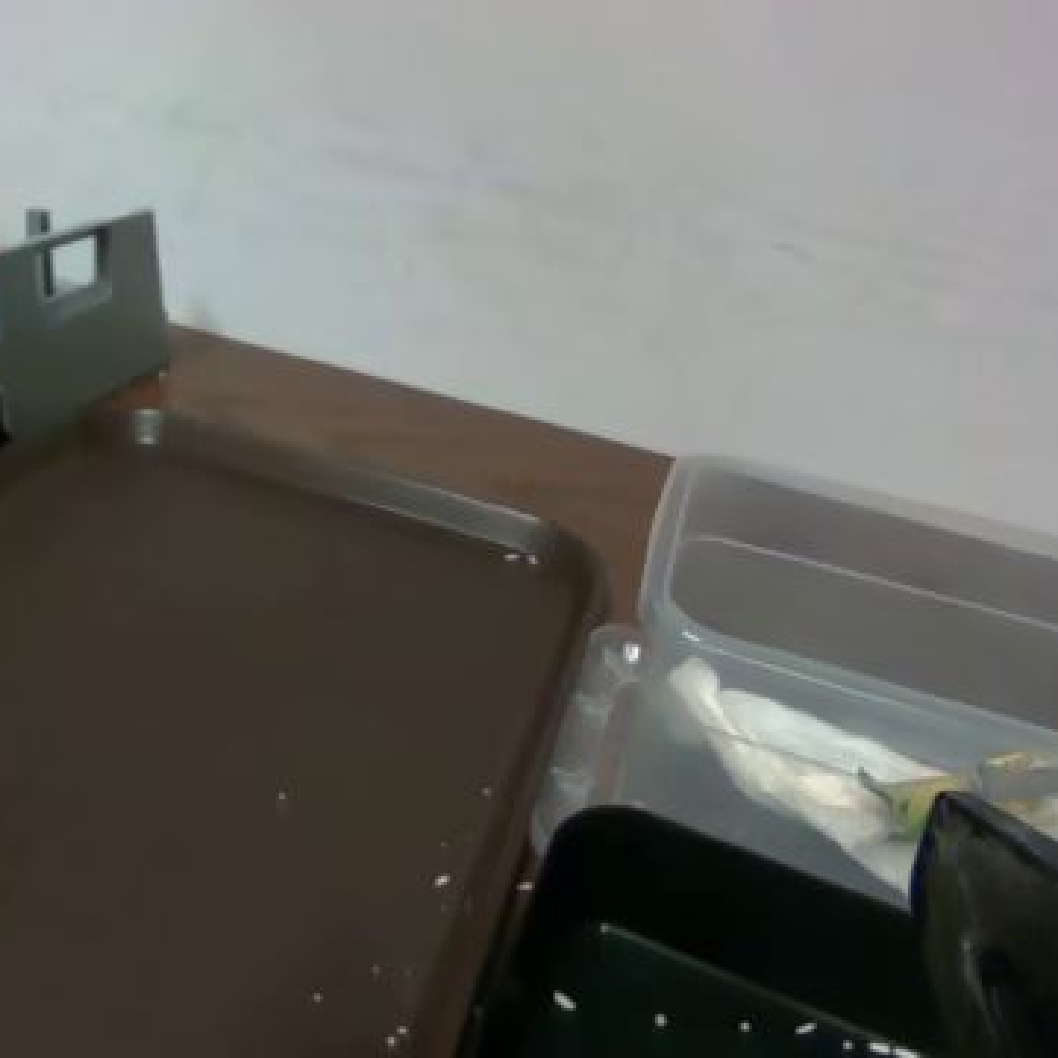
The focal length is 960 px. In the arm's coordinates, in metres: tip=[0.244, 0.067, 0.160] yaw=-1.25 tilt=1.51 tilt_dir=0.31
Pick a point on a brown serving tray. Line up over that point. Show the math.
Brown serving tray: at (216, 645)
Where the gripper would land: below the image
Error right in the image: about -0.074 m
Error up in the image: about 0.248 m
Image right, in the arm's axes = (cos(yaw), sin(yaw)) = (cos(-1.25), sin(-1.25)) = (0.315, -0.949)
Image up, in the arm's axes = (-sin(yaw), cos(yaw)) = (0.949, 0.315)
Move = error right * image right + error up * image up = -0.074 * (0.315, -0.949) + 0.248 * (0.949, 0.315) = (0.212, 0.148) m
Goal = tip + move = (0.244, 0.067) + (0.212, 0.148) = (0.456, 0.215) m
Distance to move = sqrt(0.212^2 + 0.148^2) = 0.259 m
Lined up to begin with (within 0.02 m)? 0.259 >= 0.02, so no
